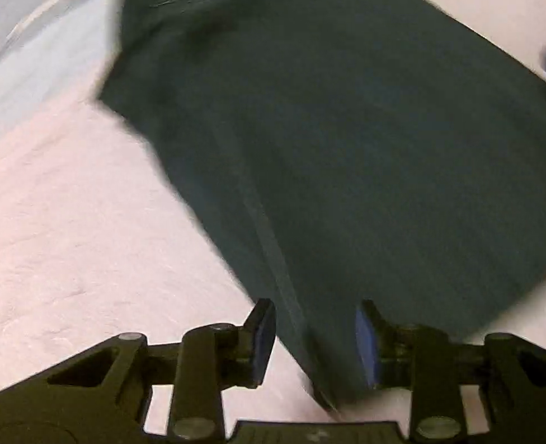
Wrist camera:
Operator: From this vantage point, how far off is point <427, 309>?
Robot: 195 mm
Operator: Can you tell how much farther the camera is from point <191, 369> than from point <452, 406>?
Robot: 20 mm
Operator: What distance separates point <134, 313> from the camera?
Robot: 246 mm
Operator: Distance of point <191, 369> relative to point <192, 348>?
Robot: 10 mm
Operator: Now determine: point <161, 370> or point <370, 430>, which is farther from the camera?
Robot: point <161, 370>
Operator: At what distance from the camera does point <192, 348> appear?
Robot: 96 mm
